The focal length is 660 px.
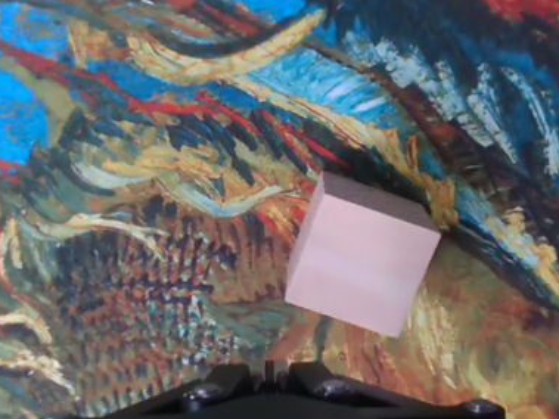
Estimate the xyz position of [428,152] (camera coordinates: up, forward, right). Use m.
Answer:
(0.031, 0.361, 0.081)

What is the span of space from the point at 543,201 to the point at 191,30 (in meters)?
0.212

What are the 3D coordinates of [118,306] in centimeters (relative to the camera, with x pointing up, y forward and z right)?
(-5.6, 39.2, -9.4)

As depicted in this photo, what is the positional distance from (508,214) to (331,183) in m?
0.105

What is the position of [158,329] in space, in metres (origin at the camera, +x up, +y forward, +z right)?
(-0.071, 0.395, -0.071)

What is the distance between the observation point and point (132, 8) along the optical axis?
0.348 meters

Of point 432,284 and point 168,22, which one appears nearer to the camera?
point 168,22

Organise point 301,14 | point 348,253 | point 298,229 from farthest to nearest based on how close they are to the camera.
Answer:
point 298,229
point 301,14
point 348,253

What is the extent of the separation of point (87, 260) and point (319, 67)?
0.172m

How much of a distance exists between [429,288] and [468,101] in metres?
0.108

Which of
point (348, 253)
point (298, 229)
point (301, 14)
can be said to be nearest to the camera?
point (348, 253)

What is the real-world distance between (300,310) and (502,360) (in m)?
0.121

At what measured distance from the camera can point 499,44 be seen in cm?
34.4

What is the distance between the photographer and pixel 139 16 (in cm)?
34.9

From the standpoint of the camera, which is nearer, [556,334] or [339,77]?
[339,77]

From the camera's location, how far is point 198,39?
35.0 cm

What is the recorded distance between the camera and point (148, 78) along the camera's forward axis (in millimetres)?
357

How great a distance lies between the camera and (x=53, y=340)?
1.312ft

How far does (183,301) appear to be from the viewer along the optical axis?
1.280 feet

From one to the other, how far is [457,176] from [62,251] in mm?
227

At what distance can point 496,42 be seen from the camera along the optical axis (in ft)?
1.129

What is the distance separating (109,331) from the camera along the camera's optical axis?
39.7 centimetres
